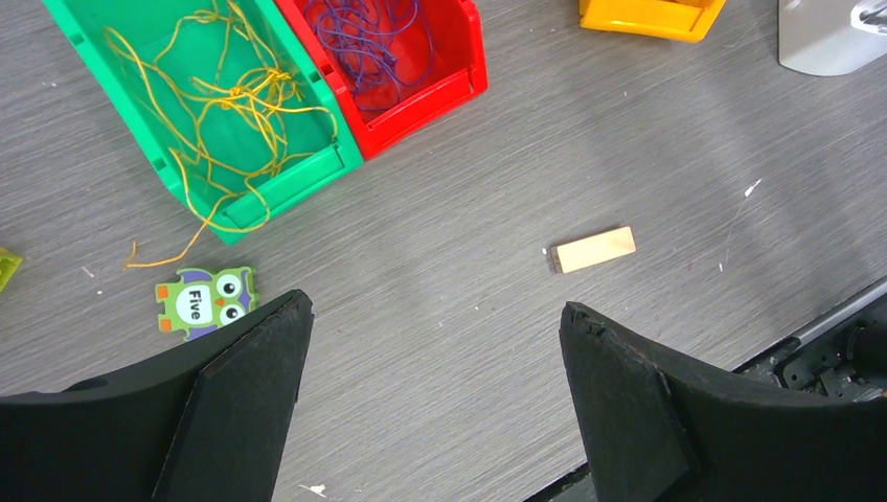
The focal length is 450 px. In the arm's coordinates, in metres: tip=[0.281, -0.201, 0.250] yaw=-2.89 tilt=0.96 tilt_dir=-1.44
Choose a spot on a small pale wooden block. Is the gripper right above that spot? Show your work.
Small pale wooden block: pixel (605, 246)
Going straight down, the gripper lands at: (388, 295)
Gap right in the image ≈ 0.192 m
Gap up in the image ≈ 0.045 m
Image right, in the arm's axes = (cos(yaw), sin(yaw)) = (cos(-2.89), sin(-2.89)) = (-0.969, -0.249)
Image up, in the arm's axes = (-sin(yaw), cos(yaw)) = (0.249, -0.969)
Move = gap right × image right + gap up × image up = 0.192 × (-0.969, -0.249) + 0.045 × (0.249, -0.969) = (-0.175, -0.091) m
Goal = tip + move = (0.281, -0.201) + (-0.175, -0.091) = (0.106, -0.292) m
Length of the move = √((-0.175)² + (-0.091)²) = 0.197 m
Lined up (within 0.02 m)? 0.197 ≥ 0.02, so no
